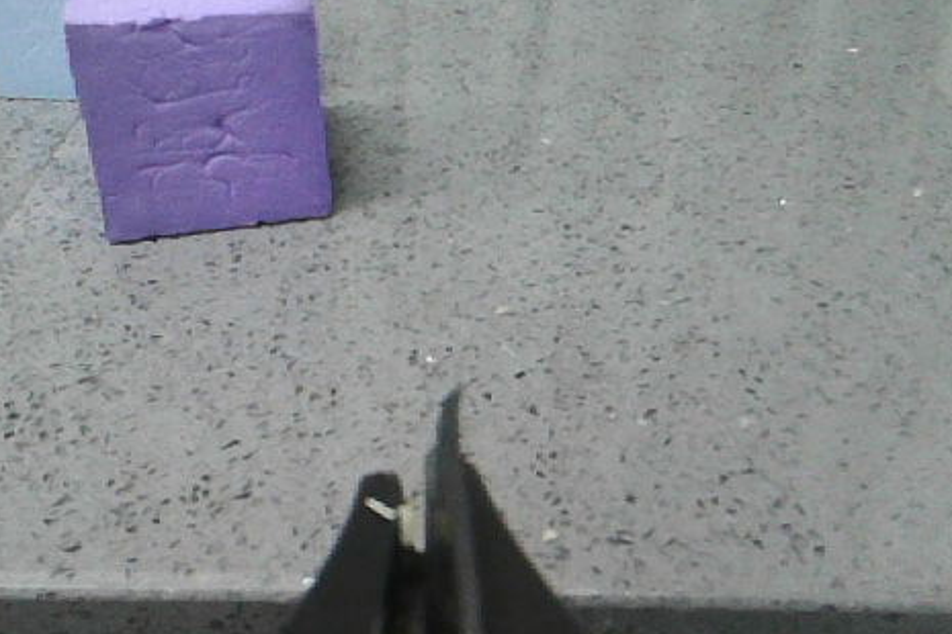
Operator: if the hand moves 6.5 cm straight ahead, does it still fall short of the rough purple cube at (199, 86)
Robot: Yes.
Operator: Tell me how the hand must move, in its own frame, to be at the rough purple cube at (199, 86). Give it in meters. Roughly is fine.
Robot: Left by 0.05 m, up by 0.03 m, forward by 0.15 m.
